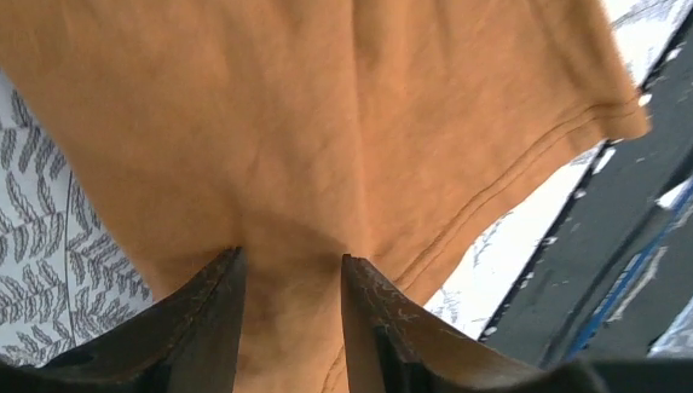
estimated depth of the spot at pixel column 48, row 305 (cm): 15.4
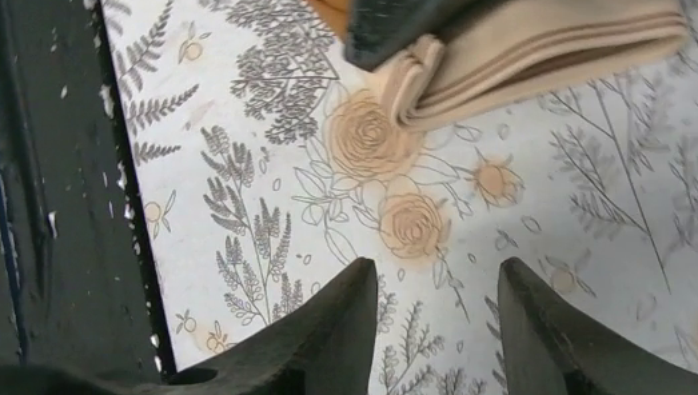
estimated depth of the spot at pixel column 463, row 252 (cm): 23.1
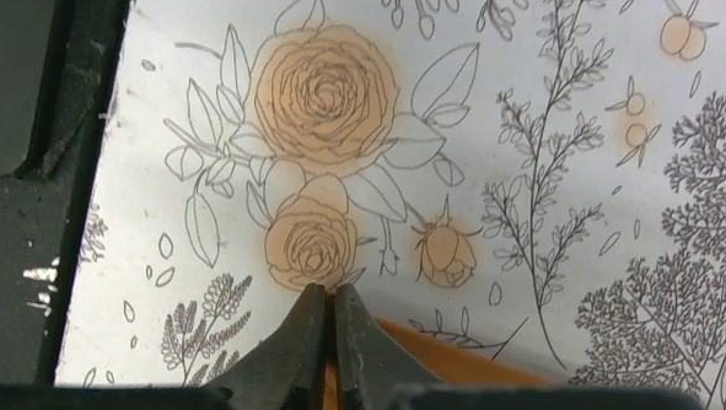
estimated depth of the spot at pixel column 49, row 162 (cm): 13.2
